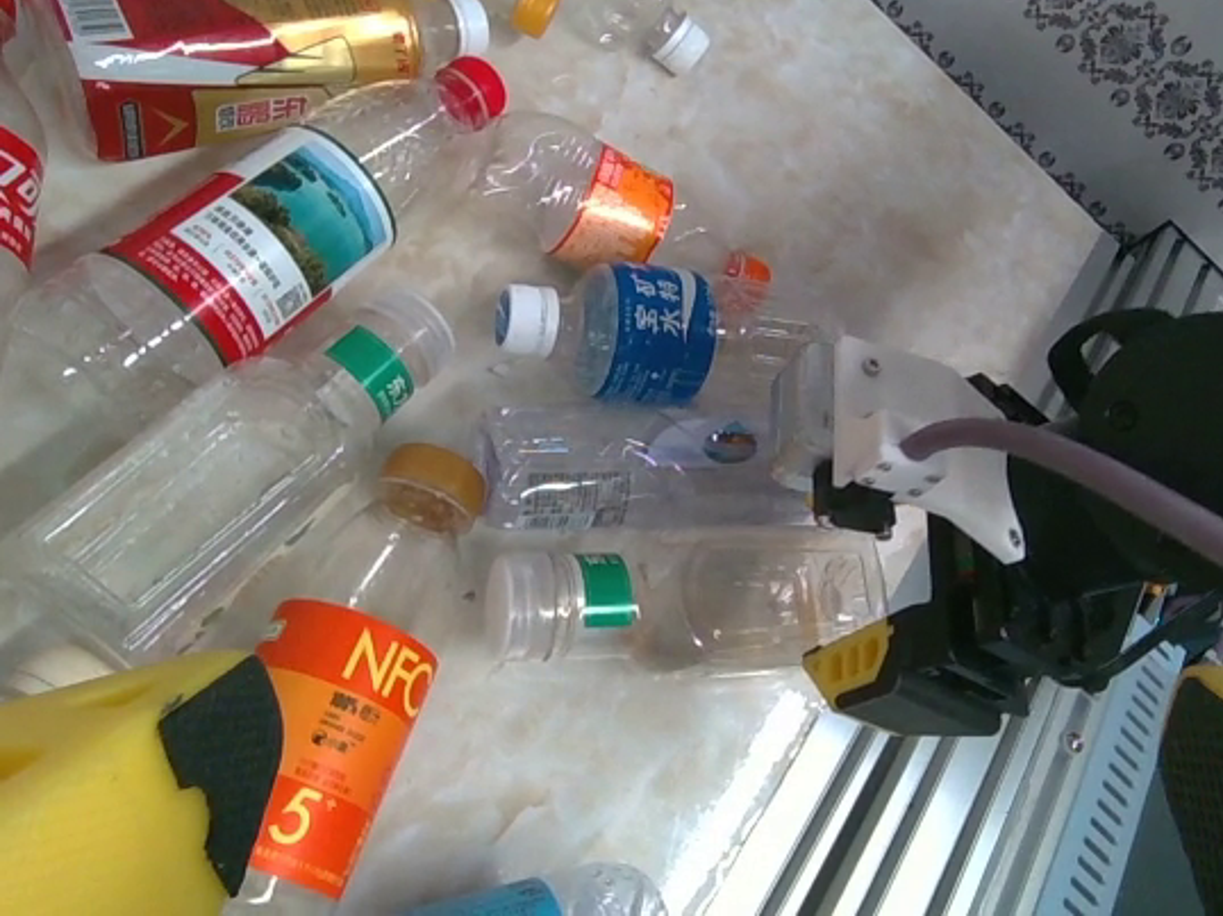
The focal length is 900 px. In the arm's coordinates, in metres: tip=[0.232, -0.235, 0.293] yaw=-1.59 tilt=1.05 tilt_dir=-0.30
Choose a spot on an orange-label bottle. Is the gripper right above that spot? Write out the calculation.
Orange-label bottle: at (351, 676)
Where the gripper would land: (368, 835)
Gap right in the image ≈ -0.021 m
Gap up in the image ≈ 0.041 m
Image right, in the arm's axes = (cos(yaw), sin(yaw)) = (cos(-1.59), sin(-1.59)) = (-0.019, -1.000)
Image up, in the arm's axes = (-sin(yaw), cos(yaw)) = (1.000, -0.019)
Move = gap right · image right + gap up · image up = -0.021 · (-0.019, -1.000) + 0.041 · (1.000, -0.019) = (0.041, 0.020) m
New position = tip + move = (0.232, -0.235) + (0.041, 0.020) = (0.273, -0.215) m
Distance to move = √(0.041² + 0.020²) = 0.046 m
Lined up (within 0.02 m)? 0.046 ≥ 0.02, so no
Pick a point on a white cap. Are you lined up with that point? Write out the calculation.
White cap: at (528, 312)
Where the gripper would land: (368, 835)
Gap right in the image ≈ 0.021 m
Gap up in the image ≈ 0.194 m
Image right, in the arm's axes = (cos(yaw), sin(yaw)) = (cos(-1.59), sin(-1.59)) = (-0.019, -1.000)
Image up, in the arm's axes = (-sin(yaw), cos(yaw)) = (1.000, -0.019)
Move = gap right · image right + gap up · image up = 0.021 · (-0.019, -1.000) + 0.194 · (1.000, -0.019) = (0.194, -0.025) m
New position = tip + move = (0.232, -0.235) + (0.194, -0.025) = (0.426, -0.260) m
Distance to move = √(0.194² + (-0.025)²) = 0.196 m
Lined up (within 0.02 m)? 0.196 ≥ 0.02, so no
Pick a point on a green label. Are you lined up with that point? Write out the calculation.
Green label: at (603, 573)
Where the gripper would land: (368, 835)
Gap right in the image ≈ 0.062 m
Gap up in the image ≈ 0.088 m
Image right, in the arm's axes = (cos(yaw), sin(yaw)) = (cos(-1.59), sin(-1.59)) = (-0.019, -1.000)
Image up, in the arm's axes = (-sin(yaw), cos(yaw)) = (1.000, -0.019)
Move = gap right · image right + gap up · image up = 0.062 · (-0.019, -1.000) + 0.088 · (1.000, -0.019) = (0.087, -0.064) m
New position = tip + move = (0.232, -0.235) + (0.087, -0.064) = (0.319, -0.299) m
Distance to move = √(0.087² + (-0.064)²) = 0.108 m
Lined up (within 0.02 m)? 0.108 ≥ 0.02, so no
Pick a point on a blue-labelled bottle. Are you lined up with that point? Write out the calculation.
Blue-labelled bottle: at (644, 335)
Where the gripper would land: (368, 835)
Gap right in the image ≈ 0.068 m
Gap up in the image ≈ 0.188 m
Image right, in the arm's axes = (cos(yaw), sin(yaw)) = (cos(-1.59), sin(-1.59)) = (-0.019, -1.000)
Image up, in the arm's axes = (-sin(yaw), cos(yaw)) = (1.000, -0.019)
Move = gap right · image right + gap up · image up = 0.068 · (-0.019, -1.000) + 0.188 · (1.000, -0.019) = (0.187, -0.072) m
New position = tip + move = (0.232, -0.235) + (0.187, -0.072) = (0.419, -0.307) m
Distance to move = √(0.187² + (-0.072)²) = 0.200 m
Lined up (within 0.02 m)? 0.200 ≥ 0.02, so no
